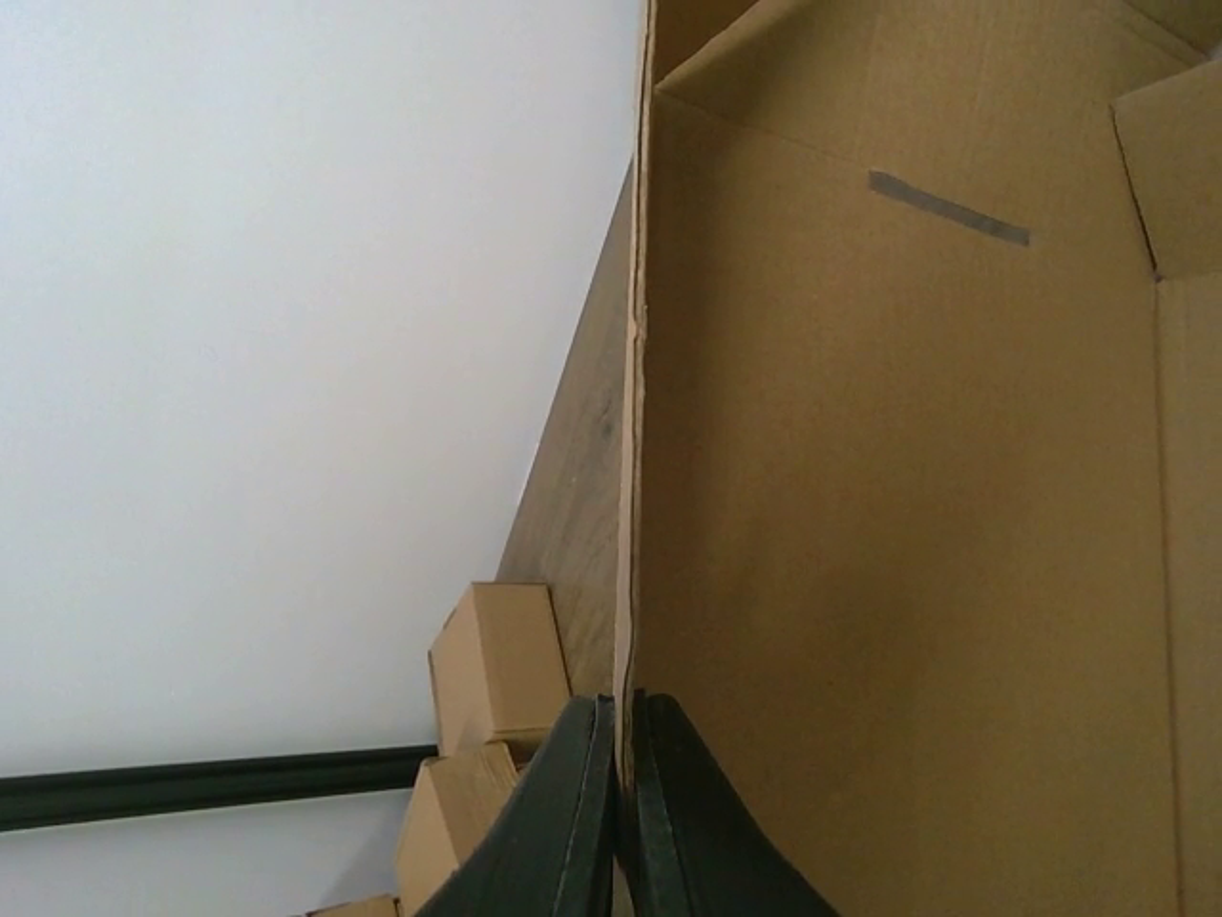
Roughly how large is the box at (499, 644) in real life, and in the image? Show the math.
Physical span ≈ 11.0 cm
Opposite edges: (499, 585), (499, 740)
Apparent span = 740 - 585 = 155 px
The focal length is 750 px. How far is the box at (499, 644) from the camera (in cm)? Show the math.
Depth = focal length × physical span / apparent span = 750 × 11.0 / 155 = 53.2 cm
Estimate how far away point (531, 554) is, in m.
0.603
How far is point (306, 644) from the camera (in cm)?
64.7
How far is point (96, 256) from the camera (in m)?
0.454
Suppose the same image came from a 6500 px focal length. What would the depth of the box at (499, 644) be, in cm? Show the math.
Depth = focal length × physical span / apparent span = 6500 × 11.0 / 155 = 461.3 cm
